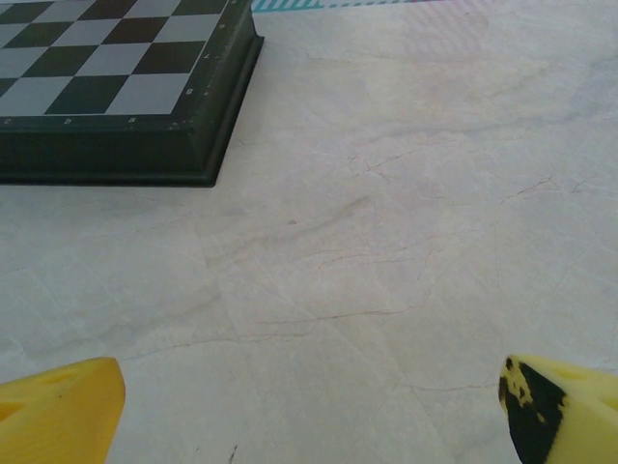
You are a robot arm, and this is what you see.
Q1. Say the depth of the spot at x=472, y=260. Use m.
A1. Somewhere near 0.184 m.

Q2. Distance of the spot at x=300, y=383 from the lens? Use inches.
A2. About 6.2 in.

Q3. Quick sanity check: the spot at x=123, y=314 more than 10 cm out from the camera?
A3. Yes

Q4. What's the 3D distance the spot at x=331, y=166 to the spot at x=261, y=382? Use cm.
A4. Looks like 13.1 cm.

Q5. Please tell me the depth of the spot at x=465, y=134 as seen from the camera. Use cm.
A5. I'd estimate 23.8 cm.

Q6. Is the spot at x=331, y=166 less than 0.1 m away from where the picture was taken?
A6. No

